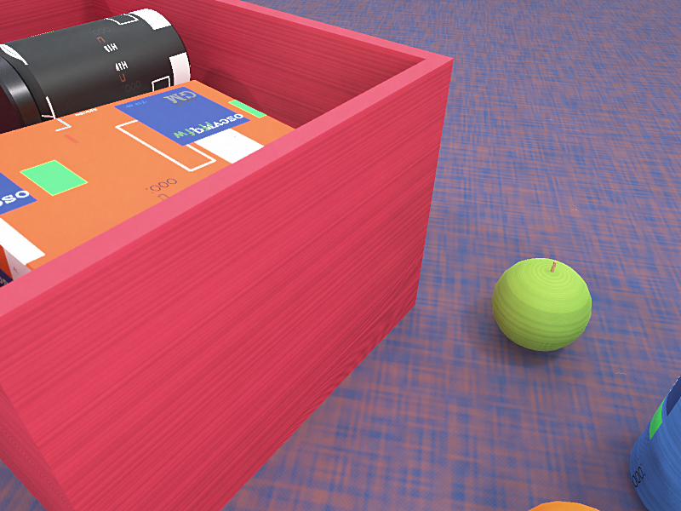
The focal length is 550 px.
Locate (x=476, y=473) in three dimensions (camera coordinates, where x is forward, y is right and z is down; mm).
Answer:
(370, 91, 146)

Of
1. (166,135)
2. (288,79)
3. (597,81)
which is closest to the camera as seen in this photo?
(166,135)

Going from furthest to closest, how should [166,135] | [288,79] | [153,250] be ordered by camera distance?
[288,79]
[166,135]
[153,250]

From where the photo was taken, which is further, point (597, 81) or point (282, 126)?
point (597, 81)

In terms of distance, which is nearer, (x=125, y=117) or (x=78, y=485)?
(x=78, y=485)

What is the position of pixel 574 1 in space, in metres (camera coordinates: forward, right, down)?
(1.265, 0.536, -0.583)

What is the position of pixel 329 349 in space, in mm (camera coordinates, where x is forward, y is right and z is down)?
(381, -7, 65)

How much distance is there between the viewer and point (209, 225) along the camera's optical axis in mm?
230

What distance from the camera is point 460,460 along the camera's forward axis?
376 mm

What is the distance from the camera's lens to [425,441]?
387mm

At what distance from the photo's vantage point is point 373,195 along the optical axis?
33.9cm

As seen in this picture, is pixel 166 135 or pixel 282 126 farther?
pixel 282 126

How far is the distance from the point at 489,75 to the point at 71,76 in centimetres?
70.5

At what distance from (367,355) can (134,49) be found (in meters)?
0.293

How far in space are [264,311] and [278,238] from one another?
42 mm

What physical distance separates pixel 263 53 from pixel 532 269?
0.884ft

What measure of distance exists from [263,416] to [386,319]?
14.5 centimetres

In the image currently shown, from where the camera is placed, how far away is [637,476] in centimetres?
35.6

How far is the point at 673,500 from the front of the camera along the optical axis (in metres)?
0.326

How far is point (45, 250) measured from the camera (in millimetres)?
217

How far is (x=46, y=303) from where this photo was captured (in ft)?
0.595

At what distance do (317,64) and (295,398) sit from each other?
0.239 m

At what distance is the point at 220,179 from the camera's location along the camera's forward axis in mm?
234
